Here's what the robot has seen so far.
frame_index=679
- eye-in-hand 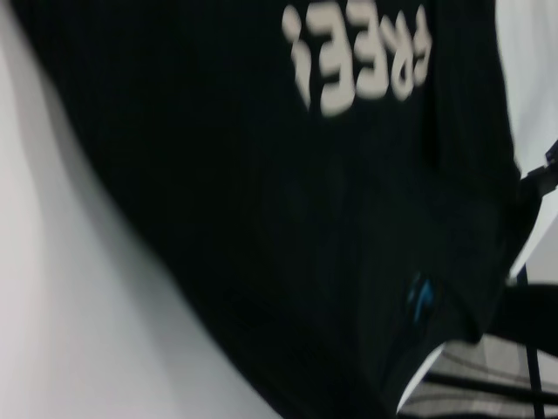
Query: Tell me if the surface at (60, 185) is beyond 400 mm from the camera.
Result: no
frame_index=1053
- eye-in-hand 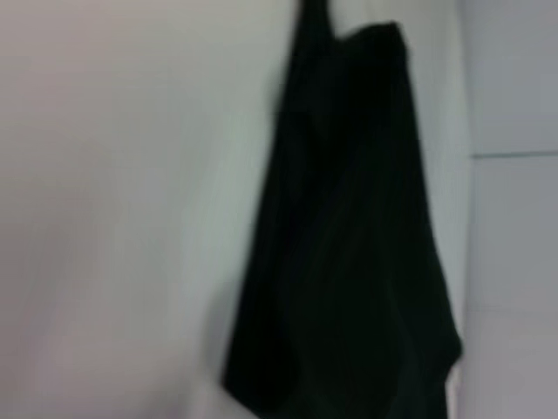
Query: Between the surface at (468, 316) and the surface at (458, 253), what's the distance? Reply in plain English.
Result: Around 164 mm, point to point.
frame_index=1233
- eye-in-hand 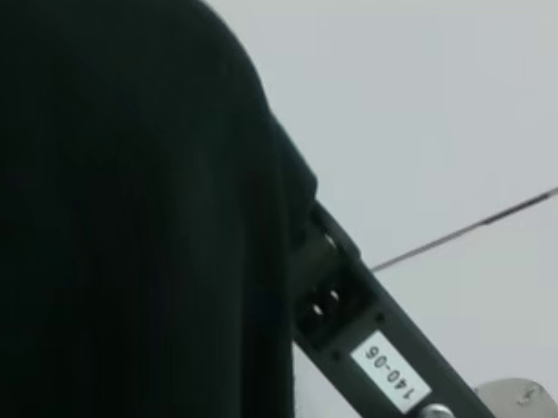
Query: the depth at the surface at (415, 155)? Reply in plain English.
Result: Approximately 582 mm.
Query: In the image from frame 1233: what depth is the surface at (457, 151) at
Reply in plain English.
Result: It's roughly 577 mm from the lens.
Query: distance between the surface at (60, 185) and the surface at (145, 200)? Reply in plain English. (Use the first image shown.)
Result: ~31 mm
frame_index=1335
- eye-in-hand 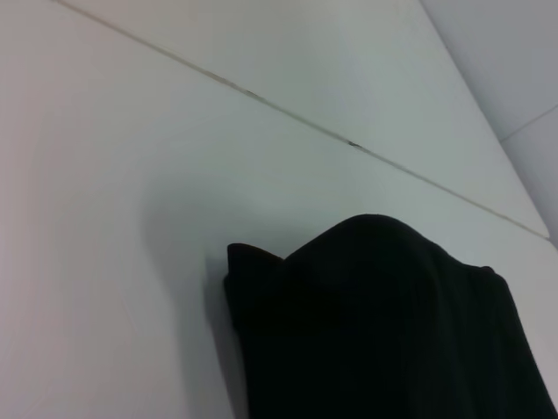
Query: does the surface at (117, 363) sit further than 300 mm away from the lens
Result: no
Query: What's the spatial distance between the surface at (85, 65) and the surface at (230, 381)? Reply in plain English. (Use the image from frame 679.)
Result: Around 142 mm.
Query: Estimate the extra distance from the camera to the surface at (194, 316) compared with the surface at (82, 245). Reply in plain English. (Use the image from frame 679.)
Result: The surface at (194, 316) sits 36 mm further back.
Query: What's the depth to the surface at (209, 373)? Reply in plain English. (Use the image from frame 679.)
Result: Around 225 mm.
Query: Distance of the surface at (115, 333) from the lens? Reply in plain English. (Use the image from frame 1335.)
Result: Its depth is about 173 mm.
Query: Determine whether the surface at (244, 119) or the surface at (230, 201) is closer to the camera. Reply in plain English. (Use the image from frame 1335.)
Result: The nearer one is the surface at (230, 201).
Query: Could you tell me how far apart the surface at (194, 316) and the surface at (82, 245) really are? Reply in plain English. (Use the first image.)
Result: I'd say 58 mm.
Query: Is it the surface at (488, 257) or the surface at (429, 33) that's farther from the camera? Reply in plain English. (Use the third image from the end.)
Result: the surface at (488, 257)
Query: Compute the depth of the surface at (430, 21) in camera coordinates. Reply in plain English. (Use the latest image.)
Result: 832 mm.
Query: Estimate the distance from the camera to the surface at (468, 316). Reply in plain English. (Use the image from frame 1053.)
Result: Its depth is about 956 mm.
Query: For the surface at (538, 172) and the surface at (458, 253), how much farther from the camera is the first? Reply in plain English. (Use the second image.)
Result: It's 219 mm deeper.
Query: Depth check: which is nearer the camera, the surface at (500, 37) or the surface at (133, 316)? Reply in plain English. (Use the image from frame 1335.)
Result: That would be the surface at (133, 316).
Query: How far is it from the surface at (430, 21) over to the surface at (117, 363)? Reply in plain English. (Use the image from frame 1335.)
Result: roughly 795 mm
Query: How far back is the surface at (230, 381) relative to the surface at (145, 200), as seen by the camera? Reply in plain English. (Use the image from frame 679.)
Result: Roughly 36 mm farther from the camera.
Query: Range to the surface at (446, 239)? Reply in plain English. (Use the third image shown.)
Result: Roughly 574 mm from the viewpoint.
